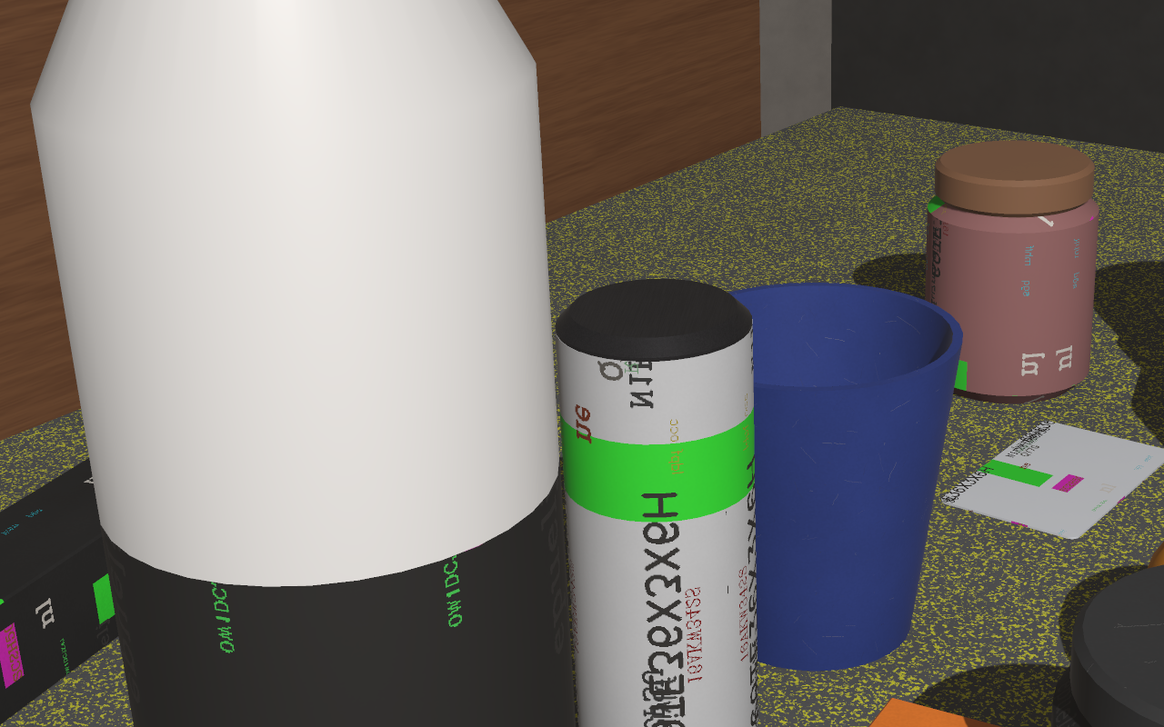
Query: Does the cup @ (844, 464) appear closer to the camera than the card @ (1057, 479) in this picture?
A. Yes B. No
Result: A. Yes
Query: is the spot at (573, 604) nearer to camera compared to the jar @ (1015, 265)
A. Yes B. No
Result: A. Yes
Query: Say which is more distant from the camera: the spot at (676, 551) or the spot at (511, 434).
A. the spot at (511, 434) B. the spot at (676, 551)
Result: B. the spot at (676, 551)
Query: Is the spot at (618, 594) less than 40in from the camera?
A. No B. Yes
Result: B. Yes
